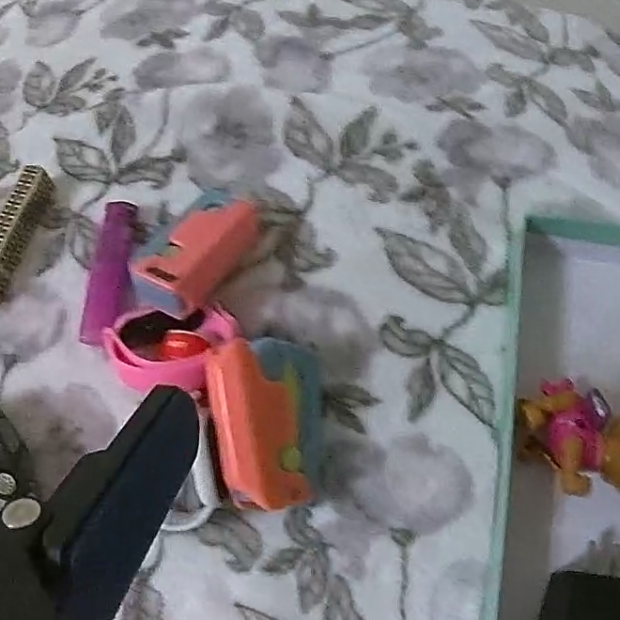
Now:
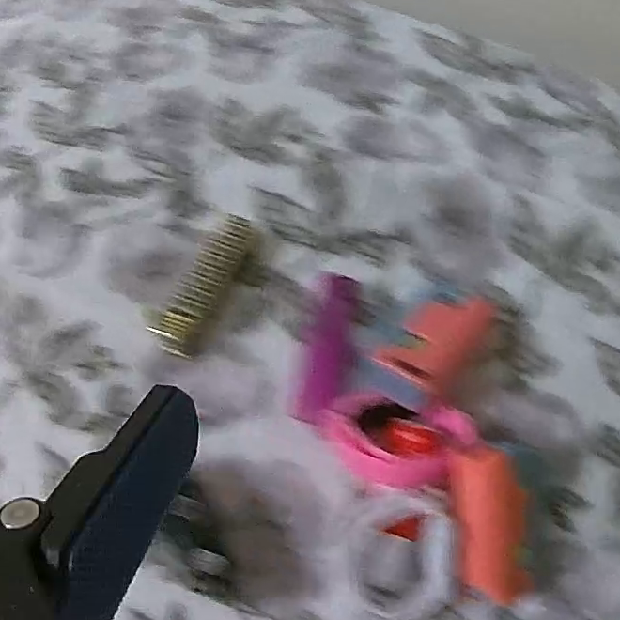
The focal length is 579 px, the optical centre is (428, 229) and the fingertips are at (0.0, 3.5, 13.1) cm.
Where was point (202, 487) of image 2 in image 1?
[9, 418]
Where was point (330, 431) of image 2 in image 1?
[108, 349]
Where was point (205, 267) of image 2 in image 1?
[4, 216]
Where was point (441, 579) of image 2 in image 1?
[203, 483]
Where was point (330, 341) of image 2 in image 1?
[111, 266]
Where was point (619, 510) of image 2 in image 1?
[418, 405]
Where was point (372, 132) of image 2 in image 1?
[161, 66]
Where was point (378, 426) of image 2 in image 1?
[155, 339]
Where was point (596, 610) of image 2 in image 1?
[397, 515]
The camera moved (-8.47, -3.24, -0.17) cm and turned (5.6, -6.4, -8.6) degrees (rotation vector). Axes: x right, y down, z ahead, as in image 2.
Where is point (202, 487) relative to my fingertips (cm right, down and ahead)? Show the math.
Match in image 1: (9, 418)
Lens distortion: too large to triangulate
Depth: about 23.0 cm
Right of the camera: about -10.3 cm
Down from the camera: about 11.7 cm
From the fingertips = (right, down, depth) - fingertips = (-10.3, 11.7, 23.0) - (0.0, 3.5, 13.1) = (-10.3, 8.2, 9.9) cm
Between the fingers? no
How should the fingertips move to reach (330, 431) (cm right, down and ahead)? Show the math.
Match in image 1: (108, 349)
Lens distortion: too large to triangulate
Depth: about 24.0 cm
Right of the camera: about -4.3 cm
Down from the camera: about 8.8 cm
From the fingertips = (right, down, depth) - fingertips = (-4.3, 8.8, 24.0) - (0.0, 3.5, 13.1) = (-4.3, 5.3, 10.9) cm
Between the fingers? no
